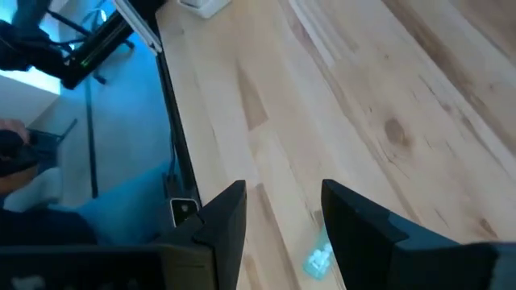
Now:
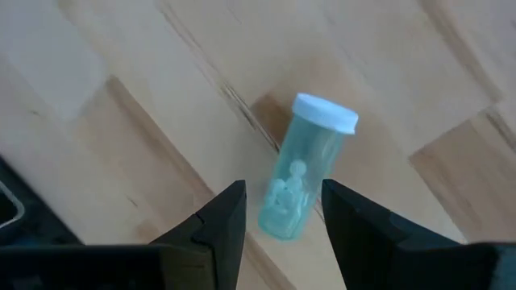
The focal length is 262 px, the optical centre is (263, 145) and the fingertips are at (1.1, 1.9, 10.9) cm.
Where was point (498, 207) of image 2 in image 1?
out of view
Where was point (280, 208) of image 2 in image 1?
[316, 264]
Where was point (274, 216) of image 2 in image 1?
[312, 267]
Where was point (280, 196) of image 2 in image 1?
[317, 258]
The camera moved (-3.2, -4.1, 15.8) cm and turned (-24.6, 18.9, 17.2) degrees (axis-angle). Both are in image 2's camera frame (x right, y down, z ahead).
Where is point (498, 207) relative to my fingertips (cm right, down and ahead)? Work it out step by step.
In image 1: out of view, so can't triangulate
Estimated depth ≈ 11.5 cm
Right of the camera ≈ 10.5 cm
Down from the camera ≈ 2.7 cm
From the fingertips = (right, down, depth) - fingertips = (10.5, 2.7, 11.5) - (1.1, 1.9, 10.9) = (9.4, 0.8, 0.6) cm
Between the fingers? no
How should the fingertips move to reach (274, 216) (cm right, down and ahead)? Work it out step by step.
In image 1: (312, 267)
Lens distortion: small
With the camera's turn undone = (312, 267) rotated by (24.6, -18.9, -17.2) degrees = (239, 141)
Parallax in y = 141 - 216 = -75 px
Pixels from centre = 141 - 145 = -4 px
Depth = (focal length · move down - pixels from centre · move ahead) / parallax = (262 · (-4.1) - (-4) · 15.8) / (-75) = (-1074.2 - (-63.2)) / (-75) = -1011 / (-75) = 13.5 cm
Right of the camera = (x - centre x) · depth / focal length = (274 - 263) · 13.5 / 262 = 0.6 cm
Down from the camera = (y - centre y) · depth / focal length = (216 - 145) · 13.5 / 262 = 3.7 cm
From the fingertips = (right, down, depth) - fingertips = (0.6, 3.7, 13.5) - (1.1, 1.9, 10.9) = (-0.5, 1.8, 2.6) cm
Between the fingers? no
